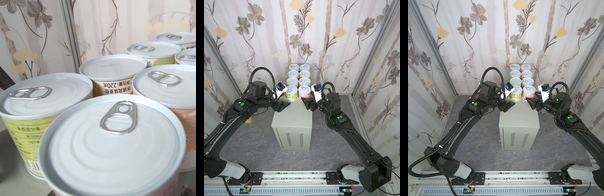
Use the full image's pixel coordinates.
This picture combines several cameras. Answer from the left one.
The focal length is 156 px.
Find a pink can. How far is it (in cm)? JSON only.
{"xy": [113, 149], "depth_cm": 7.7}
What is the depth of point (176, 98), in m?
0.11
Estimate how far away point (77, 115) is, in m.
0.10
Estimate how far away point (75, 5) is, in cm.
67.3
